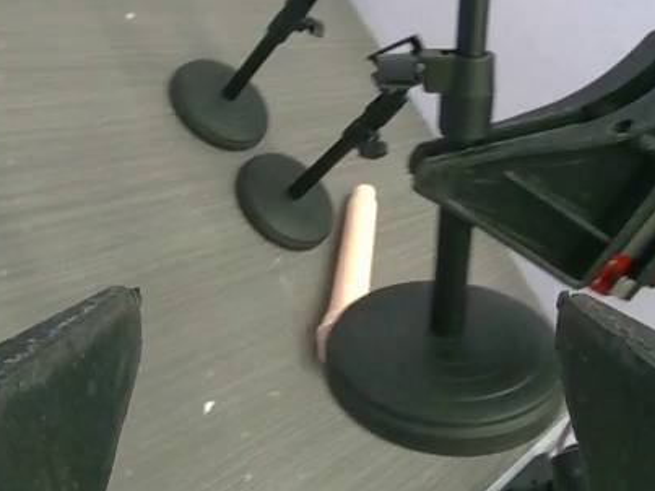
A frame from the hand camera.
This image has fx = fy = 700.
(1) Is the point at x=220, y=78 more than 50 cm from where the picture was taken? Yes or no?
Solution: Yes.
(2) I'm checking: the point at x=15, y=439 further than 19 cm from the camera? Yes or no?
Solution: No.
(3) Compute the depth of the point at x=65, y=108 in camera coordinates.
Solution: Looks like 62.7 cm.
(4) From where this photo was taken, how far away is the point at x=234, y=254?
Solution: Close to 65.8 cm.
(5) From the camera, how far is the point at x=54, y=7?
Solution: About 67.6 cm from the camera.
(6) the depth at the point at x=18, y=270?
Solution: Approximately 53.1 cm.
